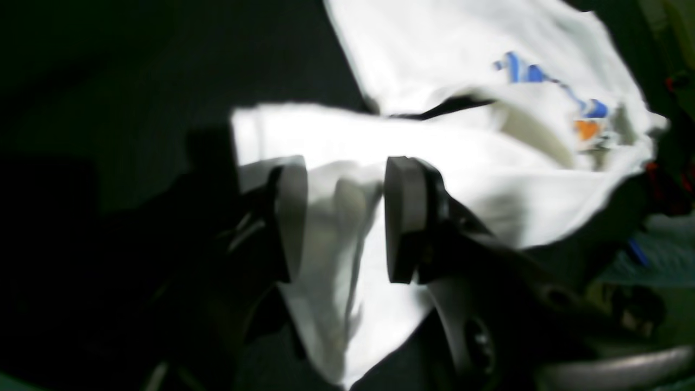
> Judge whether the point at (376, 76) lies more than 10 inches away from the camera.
No
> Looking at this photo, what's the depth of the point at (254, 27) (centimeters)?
16.5 centimeters
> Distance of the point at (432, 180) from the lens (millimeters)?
84 millimeters
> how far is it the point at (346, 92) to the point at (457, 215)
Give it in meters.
0.131 meters
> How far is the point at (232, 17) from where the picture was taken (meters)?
0.160 meters
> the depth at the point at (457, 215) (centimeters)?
8.1 centimeters
